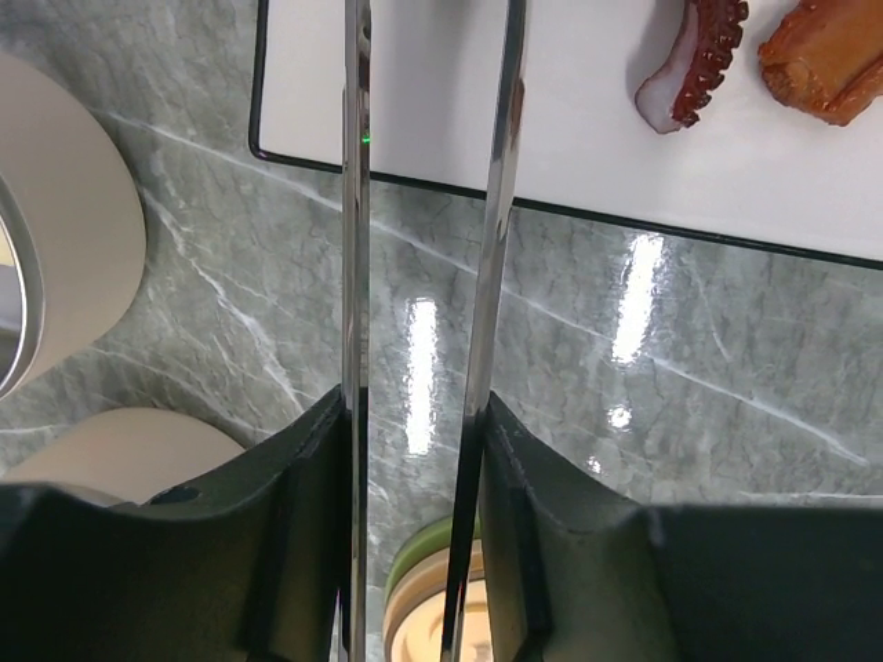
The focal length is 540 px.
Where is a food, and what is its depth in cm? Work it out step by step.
Pixel: (669, 97)
Opposite edges: (671, 51), (722, 78)
Size in the image = √((722 - 671)² + (78 - 51)²) = 58 px
Physical size ≈ 1.6 cm
Depth = focal length · physical size / size in the image = 540 · 1.6 / 58 = 14.9 cm
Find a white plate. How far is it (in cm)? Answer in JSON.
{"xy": [762, 171], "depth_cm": 16.3}
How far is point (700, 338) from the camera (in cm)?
20.3
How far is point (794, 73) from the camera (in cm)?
14.8
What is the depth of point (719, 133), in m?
0.161
